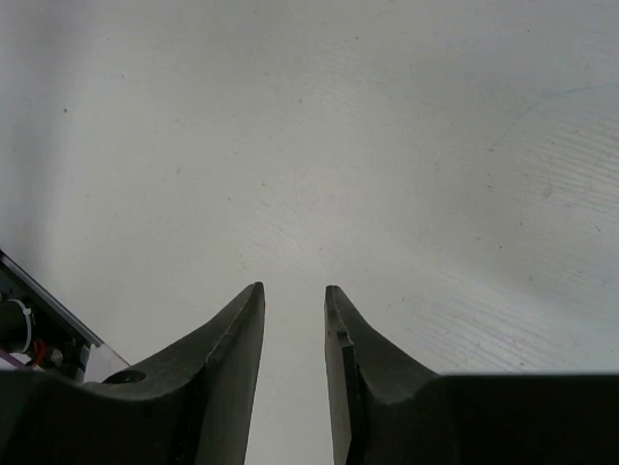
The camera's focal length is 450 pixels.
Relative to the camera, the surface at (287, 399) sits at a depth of 34.7 centimetres.
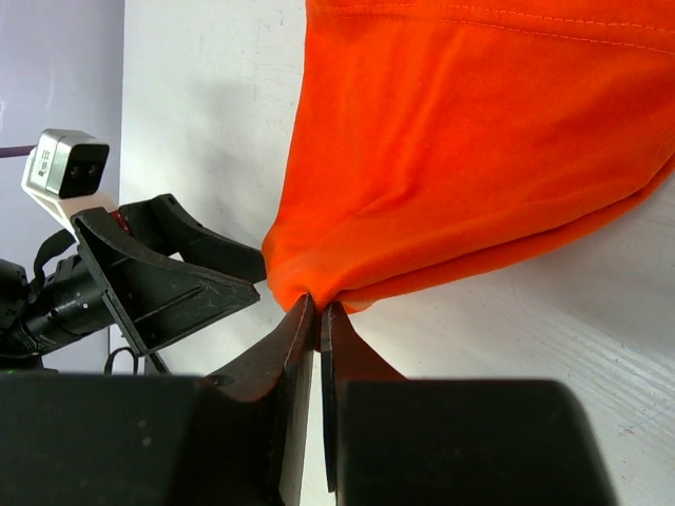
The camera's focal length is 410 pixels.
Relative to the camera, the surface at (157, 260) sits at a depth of 26.2 centimetres.
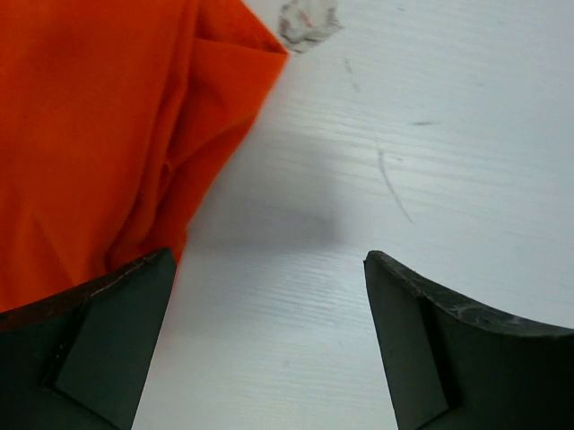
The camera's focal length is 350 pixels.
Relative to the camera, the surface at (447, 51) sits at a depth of 15.6 centimetres.
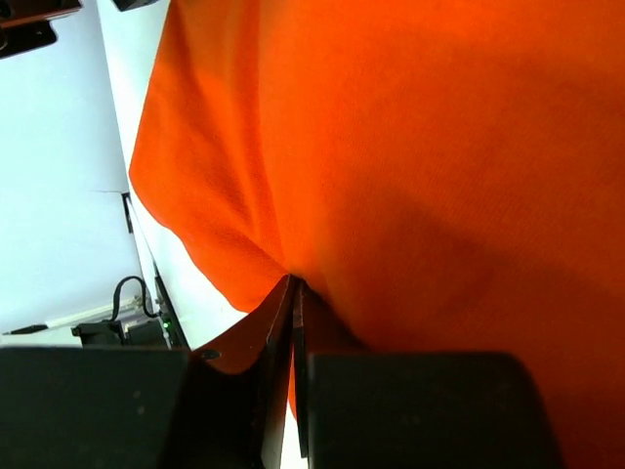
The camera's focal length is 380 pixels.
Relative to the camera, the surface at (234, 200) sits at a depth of 15.9 centimetres.
